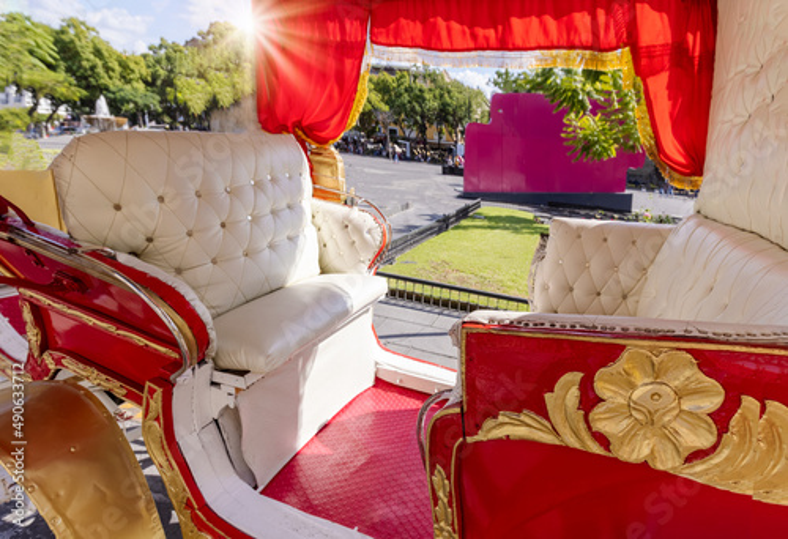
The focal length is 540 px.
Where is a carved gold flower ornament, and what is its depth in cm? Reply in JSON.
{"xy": [656, 407], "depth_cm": 84.8}
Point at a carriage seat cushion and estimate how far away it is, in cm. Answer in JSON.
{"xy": [197, 207], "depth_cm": 166.5}
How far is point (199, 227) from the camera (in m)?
1.657
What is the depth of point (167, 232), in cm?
158.7
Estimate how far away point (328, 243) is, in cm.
210.4
